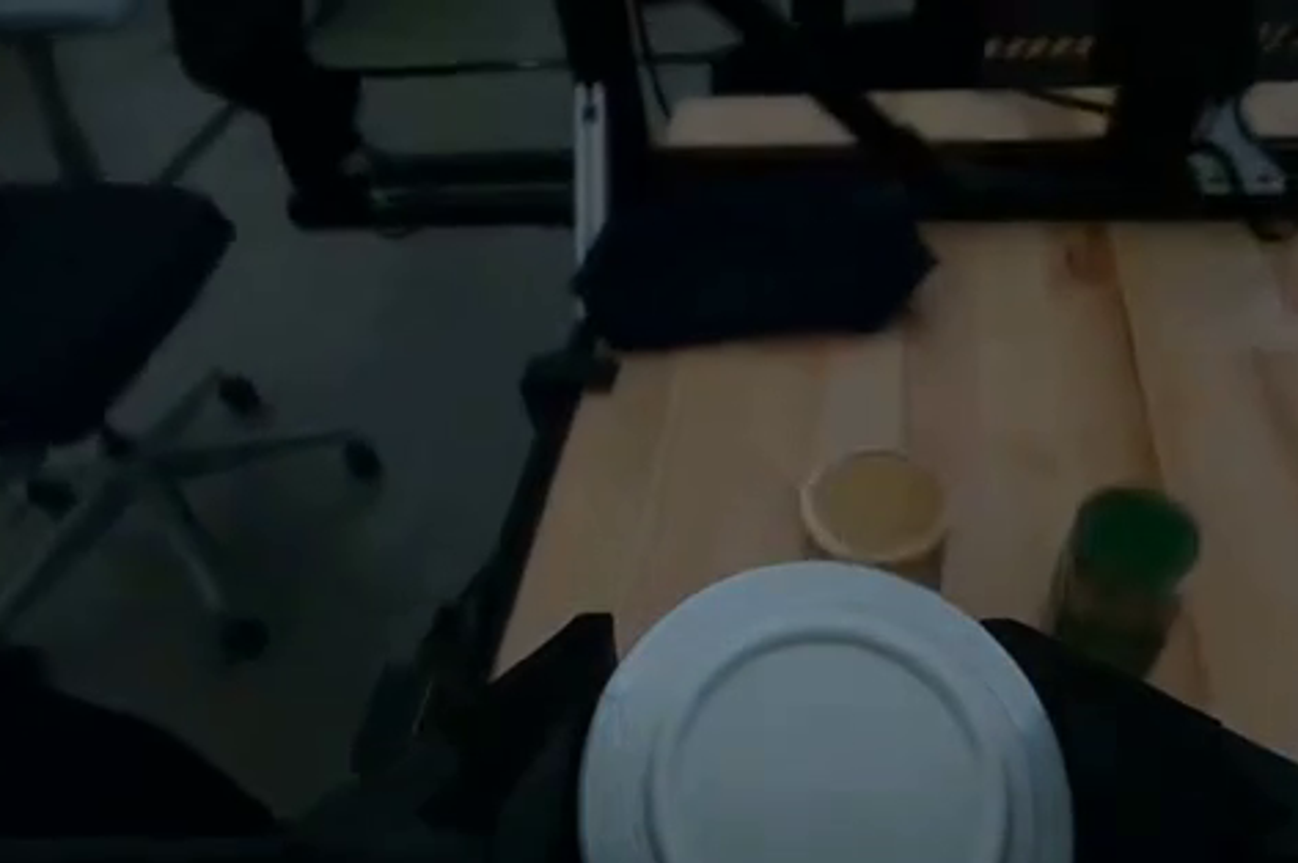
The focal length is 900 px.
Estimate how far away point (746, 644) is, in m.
0.083
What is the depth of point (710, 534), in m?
0.485
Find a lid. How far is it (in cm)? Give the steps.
Position in the image: (826, 792)
Edge pixels: (583, 777), (1062, 773)
Size in pixels = sqrt((1062 - 583)^2 + (777 - 773)^2) = 479 px
Real size: about 4.4 cm
Depth = focal length * real size / size in pixels = 900 * 4.4 / 479 = 8.3 cm
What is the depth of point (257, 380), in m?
1.945
